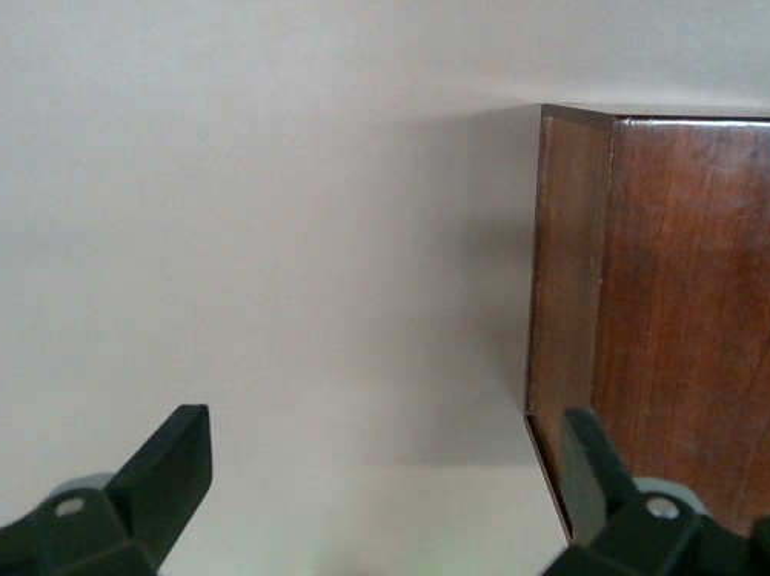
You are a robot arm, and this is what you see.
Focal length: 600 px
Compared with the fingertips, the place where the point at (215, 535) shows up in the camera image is lower.
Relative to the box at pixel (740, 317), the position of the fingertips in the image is lower.
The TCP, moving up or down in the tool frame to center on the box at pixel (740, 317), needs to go 3 cm down.
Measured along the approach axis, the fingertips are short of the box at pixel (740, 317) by 25 cm.
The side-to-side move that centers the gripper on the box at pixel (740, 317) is 24 cm to the right.
